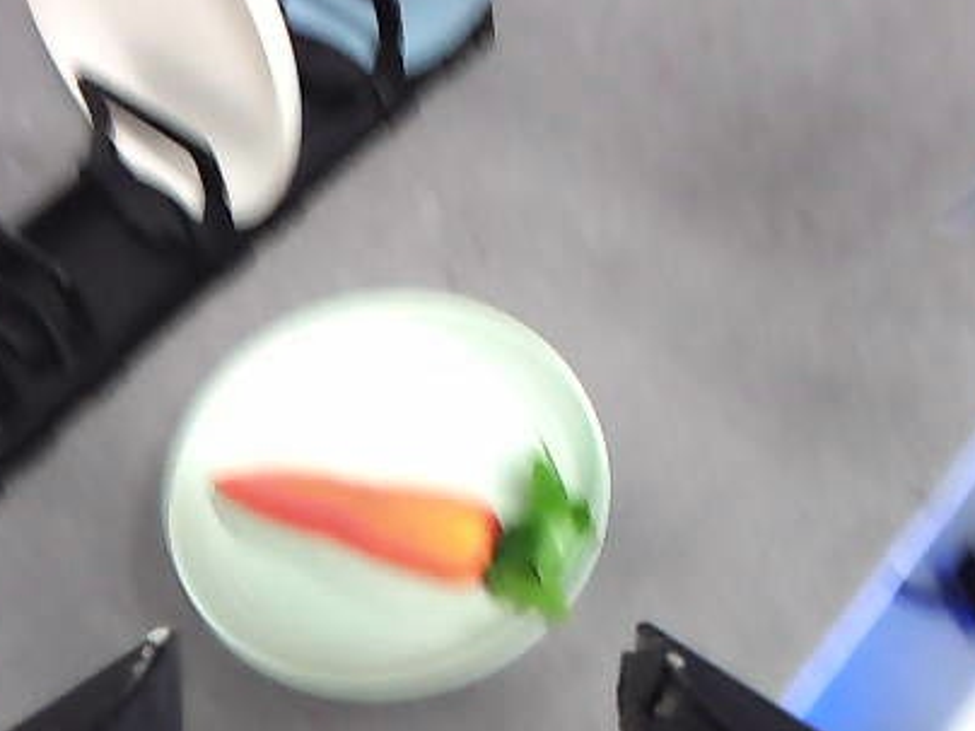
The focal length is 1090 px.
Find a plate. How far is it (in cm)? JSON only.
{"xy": [384, 387], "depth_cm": 54.3}
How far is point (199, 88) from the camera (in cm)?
56.9
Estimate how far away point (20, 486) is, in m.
0.550
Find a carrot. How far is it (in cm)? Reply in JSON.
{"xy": [440, 536], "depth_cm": 47.9}
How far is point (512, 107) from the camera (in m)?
0.632
